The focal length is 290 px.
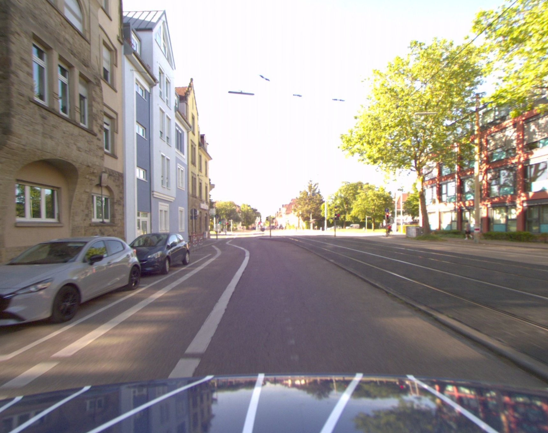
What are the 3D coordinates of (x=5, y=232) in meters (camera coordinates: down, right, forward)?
(0.48, -8.05, 8.27)

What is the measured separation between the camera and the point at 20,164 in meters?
8.25

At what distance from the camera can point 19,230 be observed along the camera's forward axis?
869cm

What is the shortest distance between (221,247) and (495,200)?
81.4 ft

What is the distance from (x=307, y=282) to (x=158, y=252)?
5254 millimetres

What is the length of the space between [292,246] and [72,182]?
46.3 feet

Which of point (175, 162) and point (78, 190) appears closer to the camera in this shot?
point (78, 190)

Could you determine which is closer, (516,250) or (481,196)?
(516,250)

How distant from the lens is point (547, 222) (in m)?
22.6

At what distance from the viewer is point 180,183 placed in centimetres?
2643

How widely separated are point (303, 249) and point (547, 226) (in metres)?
19.1

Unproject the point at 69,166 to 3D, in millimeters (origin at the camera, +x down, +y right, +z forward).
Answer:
(-1762, -7367, 10131)

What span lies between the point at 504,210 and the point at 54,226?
3312cm

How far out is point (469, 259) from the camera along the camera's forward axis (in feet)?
39.2

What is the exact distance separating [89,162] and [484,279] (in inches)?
535

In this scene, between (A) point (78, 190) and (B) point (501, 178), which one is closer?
(A) point (78, 190)

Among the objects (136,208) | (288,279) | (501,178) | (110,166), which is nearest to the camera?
(288,279)

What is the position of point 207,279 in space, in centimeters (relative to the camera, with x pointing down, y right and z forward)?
(209, -226, 944)

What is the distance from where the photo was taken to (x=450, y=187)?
35.9 meters

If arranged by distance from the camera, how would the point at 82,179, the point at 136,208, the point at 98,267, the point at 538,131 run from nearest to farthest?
1. the point at 98,267
2. the point at 82,179
3. the point at 136,208
4. the point at 538,131

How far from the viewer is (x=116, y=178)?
15224 millimetres

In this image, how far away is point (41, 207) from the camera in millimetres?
9938

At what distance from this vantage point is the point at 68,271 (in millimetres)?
5210
